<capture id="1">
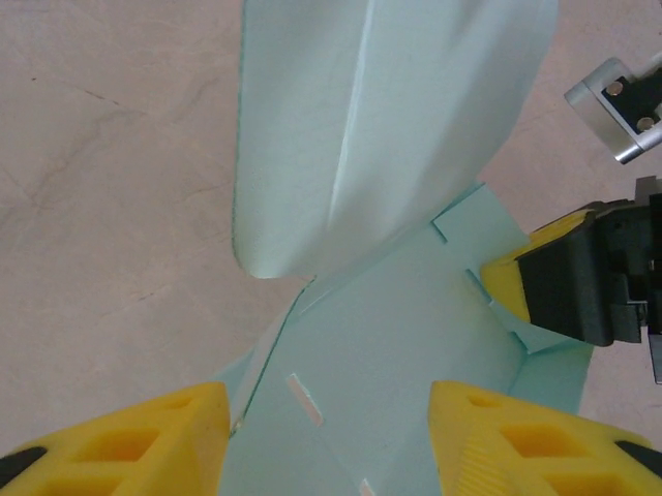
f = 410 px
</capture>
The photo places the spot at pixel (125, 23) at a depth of 0.236 m.
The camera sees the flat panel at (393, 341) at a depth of 0.227 m.
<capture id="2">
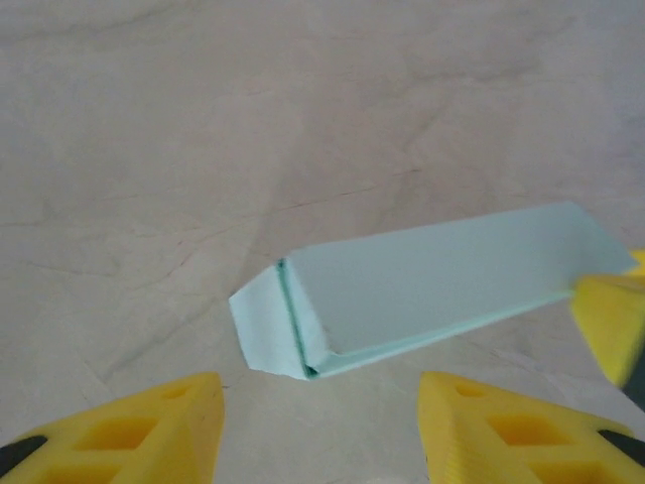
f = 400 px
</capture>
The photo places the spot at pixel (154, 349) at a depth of 0.202 m.
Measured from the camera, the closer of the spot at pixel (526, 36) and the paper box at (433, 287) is the paper box at (433, 287).
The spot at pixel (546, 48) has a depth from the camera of 0.383 m.
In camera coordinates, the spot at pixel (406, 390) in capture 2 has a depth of 0.244 m.
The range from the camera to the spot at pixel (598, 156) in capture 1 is 0.374 m.
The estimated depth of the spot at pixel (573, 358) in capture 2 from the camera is 0.297 m.
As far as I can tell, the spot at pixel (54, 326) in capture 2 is 0.189 m from the camera.
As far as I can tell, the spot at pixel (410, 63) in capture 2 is 0.314 m from the camera.
